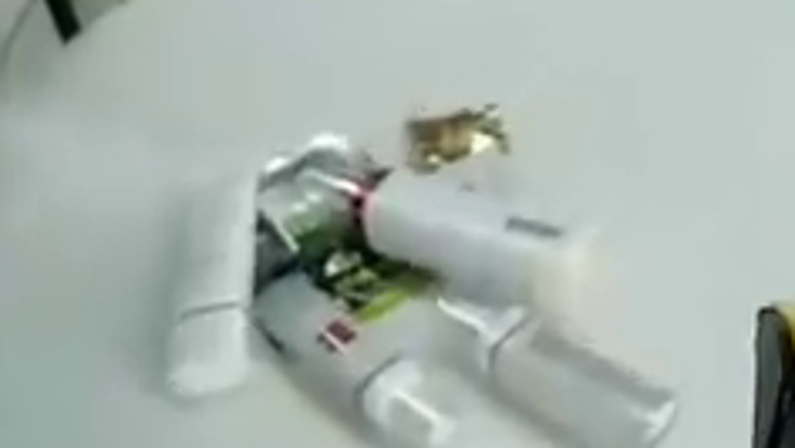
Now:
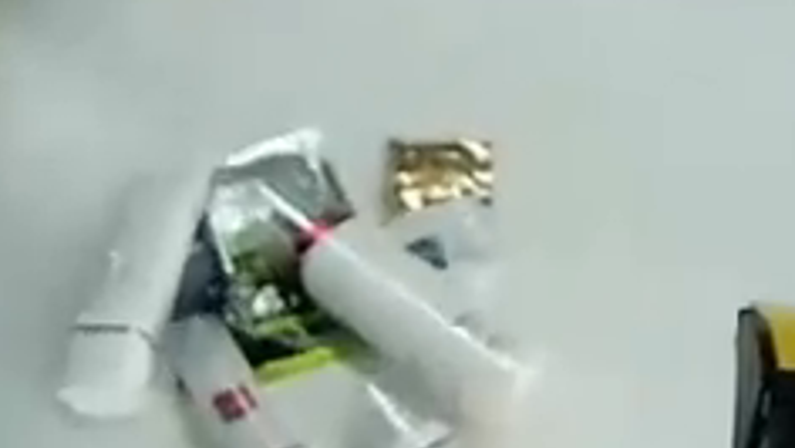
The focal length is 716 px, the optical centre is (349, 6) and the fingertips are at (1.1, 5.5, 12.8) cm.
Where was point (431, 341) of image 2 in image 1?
[491, 249]
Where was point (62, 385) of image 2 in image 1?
[171, 370]
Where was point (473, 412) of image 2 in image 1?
[545, 297]
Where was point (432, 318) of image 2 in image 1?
[486, 233]
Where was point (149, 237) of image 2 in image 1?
[219, 232]
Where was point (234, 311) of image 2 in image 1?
[312, 273]
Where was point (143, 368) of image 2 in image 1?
[243, 336]
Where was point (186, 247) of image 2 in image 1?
[253, 236]
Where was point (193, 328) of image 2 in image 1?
[280, 293]
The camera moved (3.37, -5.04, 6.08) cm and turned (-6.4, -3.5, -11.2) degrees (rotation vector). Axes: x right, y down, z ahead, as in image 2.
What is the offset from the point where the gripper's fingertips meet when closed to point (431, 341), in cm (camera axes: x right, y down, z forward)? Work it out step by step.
In image 1: (491, 249)
Lens distortion: too large to triangulate
Depth ≈ 27.5 cm
Right of the camera ≈ 3.5 cm
Down from the camera ≈ 14.0 cm
Offset = (right, down, depth) − fingertips = (3.5, 14.0, 27.5) − (1.1, 5.5, 12.8) = (2.4, 8.5, 14.7) cm
Is that point where the fingertips would close? no
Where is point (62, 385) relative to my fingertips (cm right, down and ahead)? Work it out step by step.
In image 1: (171, 370)
Lens distortion: too large to triangulate
Depth ≈ 27.3 cm
Right of the camera ≈ -13.0 cm
Down from the camera ≈ 17.2 cm
Offset = (right, down, depth) − fingertips = (-13.0, 17.2, 27.3) − (1.1, 5.5, 12.8) = (-14.1, 11.7, 14.5) cm
Is that point where the fingertips would close? no
